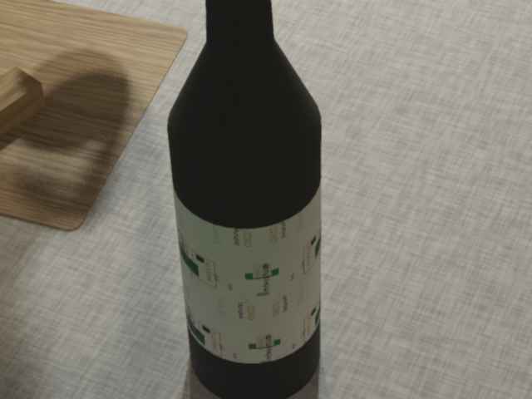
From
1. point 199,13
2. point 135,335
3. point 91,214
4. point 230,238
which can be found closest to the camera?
point 230,238

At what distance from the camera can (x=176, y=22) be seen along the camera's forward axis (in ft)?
3.489

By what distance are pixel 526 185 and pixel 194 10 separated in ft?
0.932

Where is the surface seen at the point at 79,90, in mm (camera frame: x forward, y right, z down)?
(1015, -129, -75)

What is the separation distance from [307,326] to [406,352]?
0.267 feet

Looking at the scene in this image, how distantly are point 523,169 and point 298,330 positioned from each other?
23.4 cm

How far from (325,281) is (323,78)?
182 millimetres

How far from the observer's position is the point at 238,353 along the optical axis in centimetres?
79.9

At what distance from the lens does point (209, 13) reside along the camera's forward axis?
2.176 ft

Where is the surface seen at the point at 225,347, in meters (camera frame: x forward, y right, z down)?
(0.798, -0.022, 0.080)

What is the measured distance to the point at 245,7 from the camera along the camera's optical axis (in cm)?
65.1

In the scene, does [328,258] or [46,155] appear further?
[46,155]

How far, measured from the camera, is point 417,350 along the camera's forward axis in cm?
85.7

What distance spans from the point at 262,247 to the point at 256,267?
0.049ft

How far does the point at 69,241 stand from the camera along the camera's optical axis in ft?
3.023

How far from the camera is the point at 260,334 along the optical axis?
786 millimetres

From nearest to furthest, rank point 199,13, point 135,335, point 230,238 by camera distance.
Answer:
point 230,238 → point 135,335 → point 199,13

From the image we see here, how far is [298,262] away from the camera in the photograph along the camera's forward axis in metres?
0.757

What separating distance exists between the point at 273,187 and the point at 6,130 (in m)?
0.334

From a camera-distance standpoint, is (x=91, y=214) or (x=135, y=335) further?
(x=91, y=214)

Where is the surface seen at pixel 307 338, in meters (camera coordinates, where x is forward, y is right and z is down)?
(0.812, 0.023, 0.077)

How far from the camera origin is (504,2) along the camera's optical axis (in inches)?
42.12
